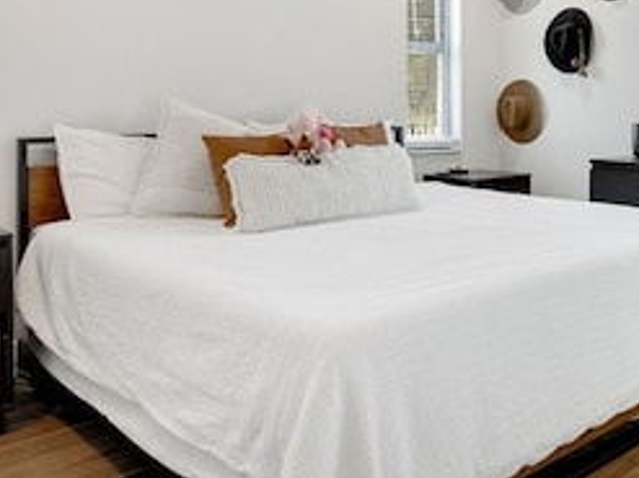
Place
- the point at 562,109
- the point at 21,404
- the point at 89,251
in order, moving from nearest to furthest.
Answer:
the point at 89,251 → the point at 21,404 → the point at 562,109

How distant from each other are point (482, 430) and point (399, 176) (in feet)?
5.44

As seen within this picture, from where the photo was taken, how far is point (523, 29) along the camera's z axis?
5.10 metres

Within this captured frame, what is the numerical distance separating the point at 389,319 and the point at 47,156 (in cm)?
238

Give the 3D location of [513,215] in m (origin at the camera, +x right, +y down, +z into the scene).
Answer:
(0.85, -0.10, 3.20)

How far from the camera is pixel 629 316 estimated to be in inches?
93.1

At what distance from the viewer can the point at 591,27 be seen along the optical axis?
461 centimetres

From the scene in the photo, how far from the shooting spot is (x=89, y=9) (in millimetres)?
3731

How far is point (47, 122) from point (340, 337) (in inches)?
95.7

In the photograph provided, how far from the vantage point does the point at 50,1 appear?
11.9ft

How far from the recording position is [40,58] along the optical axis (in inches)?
144

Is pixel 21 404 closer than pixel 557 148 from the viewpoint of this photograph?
Yes

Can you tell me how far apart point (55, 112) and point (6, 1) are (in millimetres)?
514

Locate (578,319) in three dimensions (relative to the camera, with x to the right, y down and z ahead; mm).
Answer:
(778, 247, 2201)

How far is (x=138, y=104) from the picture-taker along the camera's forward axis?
3.92 meters

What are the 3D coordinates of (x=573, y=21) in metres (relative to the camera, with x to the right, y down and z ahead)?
(1.68, -1.44, 4.66)

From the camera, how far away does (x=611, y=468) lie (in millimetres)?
2451

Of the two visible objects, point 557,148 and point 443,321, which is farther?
point 557,148

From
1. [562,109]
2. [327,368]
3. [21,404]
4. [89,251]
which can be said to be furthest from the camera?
[562,109]

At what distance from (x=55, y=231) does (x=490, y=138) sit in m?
3.07

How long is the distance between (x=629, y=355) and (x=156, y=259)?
1554 mm

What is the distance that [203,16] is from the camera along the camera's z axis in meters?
4.02

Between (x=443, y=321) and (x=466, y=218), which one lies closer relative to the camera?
(x=443, y=321)
